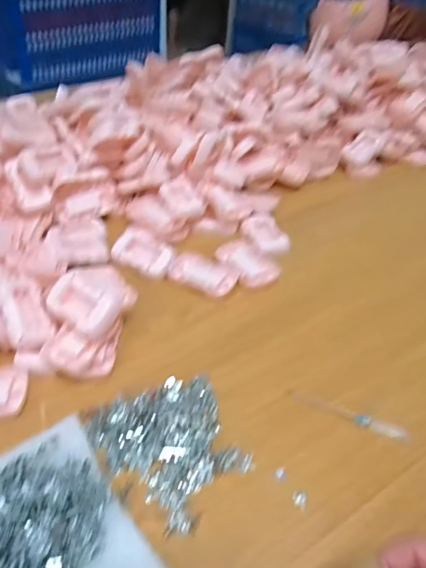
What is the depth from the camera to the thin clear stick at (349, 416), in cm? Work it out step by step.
Edges: (290, 394), (408, 437)
Physical size across the view ≈ 12.4 cm
Size in pixels = sqrt((408 - 290)^2 + (437 - 394)^2) = 126 px
Focal length ≈ 440 px
Depth = focal length * physical size / size in pixels = 440 * 12.4 / 126 = 43.3 cm
